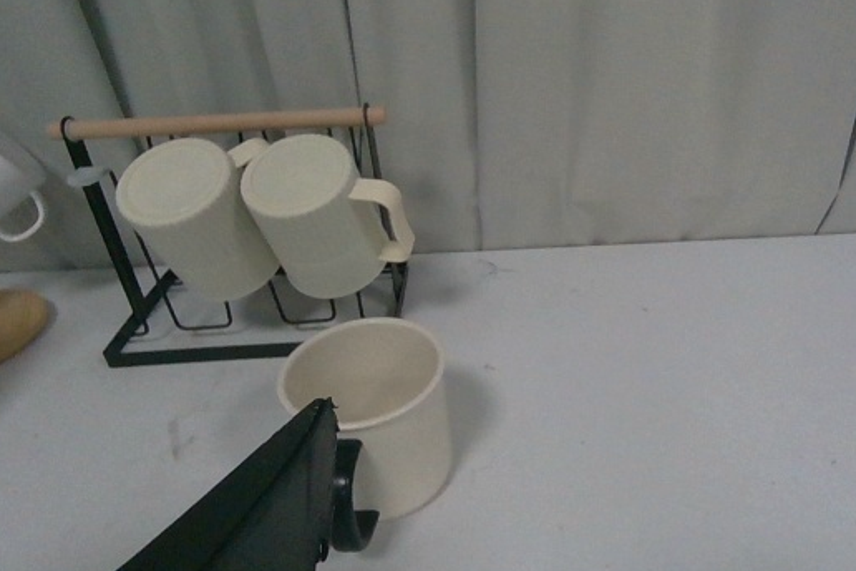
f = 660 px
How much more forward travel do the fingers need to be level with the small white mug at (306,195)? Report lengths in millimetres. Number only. 311
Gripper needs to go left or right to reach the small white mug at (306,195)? left
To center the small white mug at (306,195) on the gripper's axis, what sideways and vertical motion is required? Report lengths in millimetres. left 151, down 110
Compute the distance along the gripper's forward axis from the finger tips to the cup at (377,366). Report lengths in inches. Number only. 10.4
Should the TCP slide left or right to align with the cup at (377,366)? left
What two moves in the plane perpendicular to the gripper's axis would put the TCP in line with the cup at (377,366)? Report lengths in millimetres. left 108, down 213
